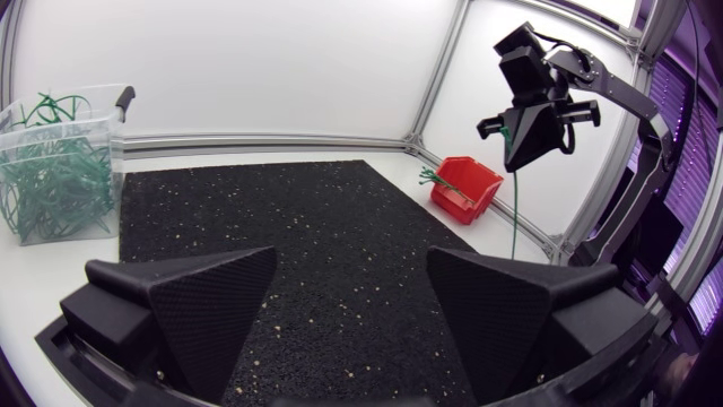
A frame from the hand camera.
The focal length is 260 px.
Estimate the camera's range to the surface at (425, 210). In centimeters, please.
58.3 centimeters

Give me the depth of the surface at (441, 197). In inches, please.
25.0 inches

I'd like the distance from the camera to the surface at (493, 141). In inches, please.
31.6 inches

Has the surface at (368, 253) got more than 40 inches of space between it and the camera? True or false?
false

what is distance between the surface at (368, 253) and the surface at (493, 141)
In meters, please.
0.681 meters

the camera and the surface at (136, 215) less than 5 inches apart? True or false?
false

